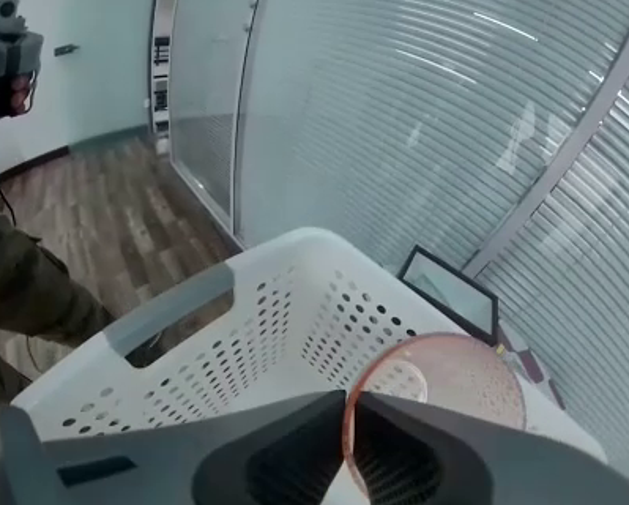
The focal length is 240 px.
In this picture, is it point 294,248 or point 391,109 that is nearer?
point 294,248

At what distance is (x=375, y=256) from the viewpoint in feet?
2.551

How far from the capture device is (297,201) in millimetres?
996

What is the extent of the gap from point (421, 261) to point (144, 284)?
4.812ft

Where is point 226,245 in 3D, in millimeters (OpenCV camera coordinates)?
(-595, -53, 1599)

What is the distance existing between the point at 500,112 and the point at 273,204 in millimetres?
958

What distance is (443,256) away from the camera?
590 mm

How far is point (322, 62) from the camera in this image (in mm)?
663

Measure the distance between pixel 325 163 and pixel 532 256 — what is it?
2.230ft

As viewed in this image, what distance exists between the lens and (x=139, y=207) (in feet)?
5.781

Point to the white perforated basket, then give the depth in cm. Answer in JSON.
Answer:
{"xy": [246, 340], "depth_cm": 21.8}

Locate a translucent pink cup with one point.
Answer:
(461, 379)

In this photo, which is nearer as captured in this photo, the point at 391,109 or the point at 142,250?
the point at 391,109

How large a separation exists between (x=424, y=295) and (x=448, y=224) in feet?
0.975

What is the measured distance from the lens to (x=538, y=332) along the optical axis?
0.419 meters

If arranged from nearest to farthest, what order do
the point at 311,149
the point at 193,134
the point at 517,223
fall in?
the point at 517,223
the point at 311,149
the point at 193,134

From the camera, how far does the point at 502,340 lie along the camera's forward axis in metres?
0.433

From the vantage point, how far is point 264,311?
21.4 cm

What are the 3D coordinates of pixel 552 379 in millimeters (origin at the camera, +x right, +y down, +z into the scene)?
(607, 319, 374)
